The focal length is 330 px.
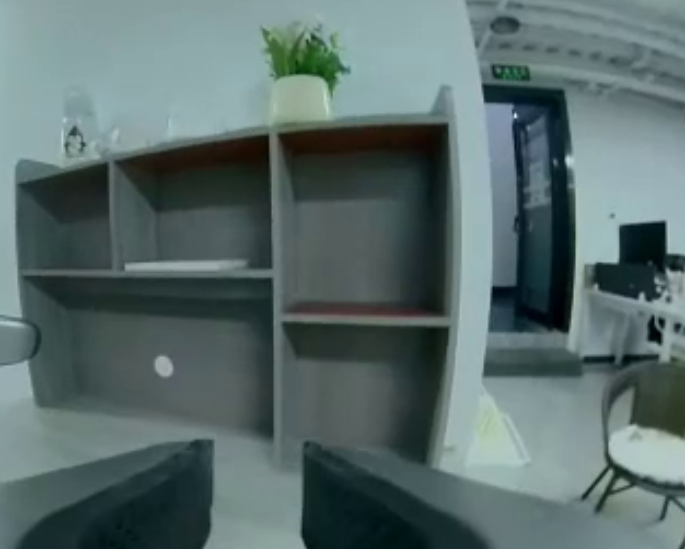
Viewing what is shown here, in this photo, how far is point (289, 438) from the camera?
542 millimetres

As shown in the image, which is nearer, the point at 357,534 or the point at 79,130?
the point at 357,534

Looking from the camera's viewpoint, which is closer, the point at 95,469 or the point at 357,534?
the point at 95,469

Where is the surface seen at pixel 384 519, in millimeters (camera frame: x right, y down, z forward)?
(14, 63, 76)

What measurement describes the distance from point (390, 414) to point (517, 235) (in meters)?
3.90

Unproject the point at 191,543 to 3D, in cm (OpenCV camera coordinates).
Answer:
(-4.6, 9.4, 8.5)

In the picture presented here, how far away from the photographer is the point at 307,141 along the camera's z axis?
0.49m

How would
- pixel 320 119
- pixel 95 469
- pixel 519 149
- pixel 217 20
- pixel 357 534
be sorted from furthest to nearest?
1. pixel 519 149
2. pixel 217 20
3. pixel 320 119
4. pixel 357 534
5. pixel 95 469

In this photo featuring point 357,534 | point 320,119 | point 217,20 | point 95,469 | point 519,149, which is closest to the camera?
point 95,469

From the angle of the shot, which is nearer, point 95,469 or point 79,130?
point 95,469

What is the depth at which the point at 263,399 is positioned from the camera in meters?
0.61

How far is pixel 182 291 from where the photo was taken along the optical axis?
595 millimetres

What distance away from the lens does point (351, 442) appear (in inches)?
23.66

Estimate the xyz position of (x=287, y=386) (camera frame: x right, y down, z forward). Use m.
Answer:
(-0.085, 0.184, 0.521)

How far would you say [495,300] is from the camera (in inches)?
160.18

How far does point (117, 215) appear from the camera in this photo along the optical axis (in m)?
0.48

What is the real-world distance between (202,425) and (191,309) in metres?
0.25

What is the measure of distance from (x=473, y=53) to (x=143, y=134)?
662 millimetres

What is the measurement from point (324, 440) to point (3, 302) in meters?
1.00

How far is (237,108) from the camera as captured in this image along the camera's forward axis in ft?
1.87

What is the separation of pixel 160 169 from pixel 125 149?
7.6cm

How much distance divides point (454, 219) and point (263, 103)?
394 mm

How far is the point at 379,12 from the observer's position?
21.24 inches
